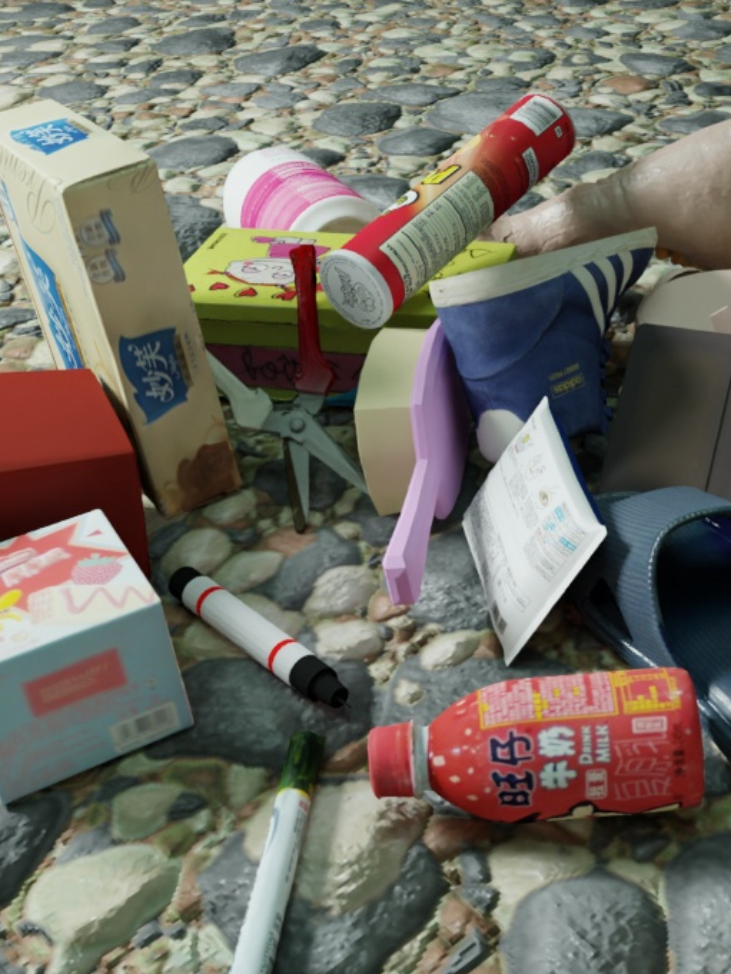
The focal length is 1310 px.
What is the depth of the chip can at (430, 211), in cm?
83.9
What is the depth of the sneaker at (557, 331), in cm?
81.2
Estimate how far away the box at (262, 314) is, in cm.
88.6
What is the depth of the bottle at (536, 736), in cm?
55.5
